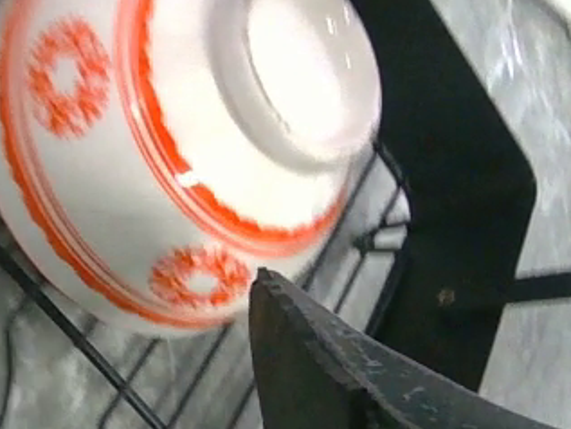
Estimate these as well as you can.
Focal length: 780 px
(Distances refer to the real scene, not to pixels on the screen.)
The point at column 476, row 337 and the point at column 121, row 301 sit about 12 cm from each other.
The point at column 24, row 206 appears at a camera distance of 17 cm.
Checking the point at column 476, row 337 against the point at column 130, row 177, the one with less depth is the point at column 130, row 177.
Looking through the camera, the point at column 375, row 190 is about 32 cm away.
